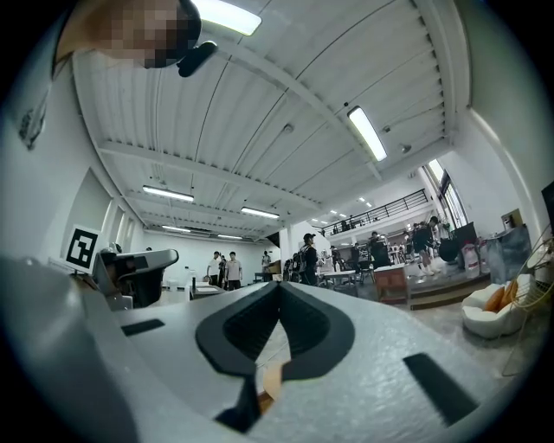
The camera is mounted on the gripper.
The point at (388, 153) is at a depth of 7 ft.
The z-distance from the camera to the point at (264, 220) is 16 ft.
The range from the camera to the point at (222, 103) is 4 ft.
